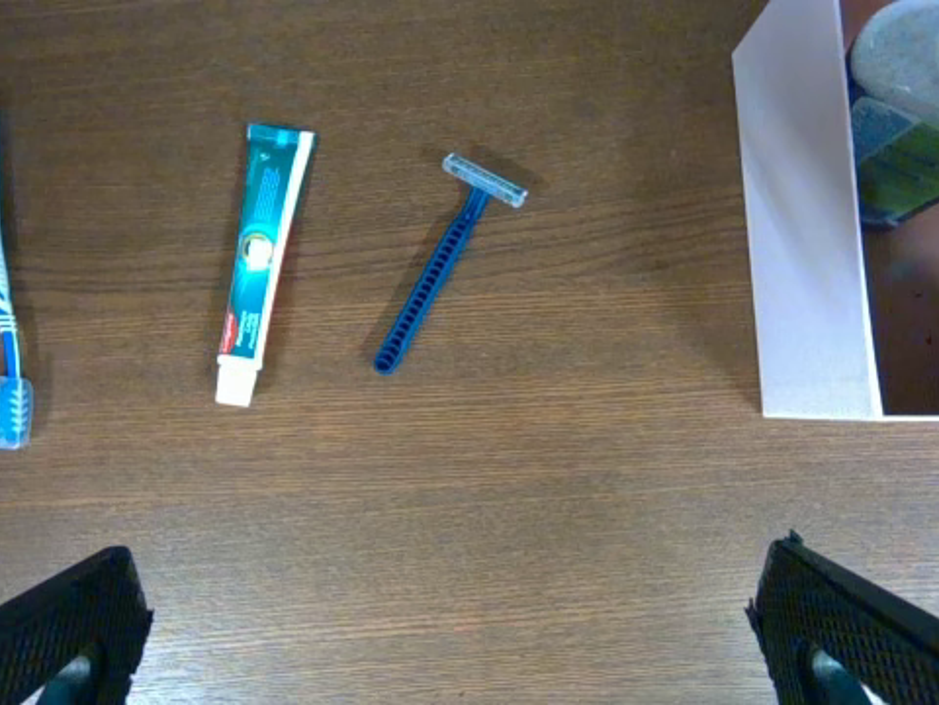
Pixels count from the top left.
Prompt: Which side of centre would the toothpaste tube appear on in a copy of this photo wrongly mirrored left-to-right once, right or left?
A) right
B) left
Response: A) right

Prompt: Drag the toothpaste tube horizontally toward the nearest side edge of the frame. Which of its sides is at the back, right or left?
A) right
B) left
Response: A) right

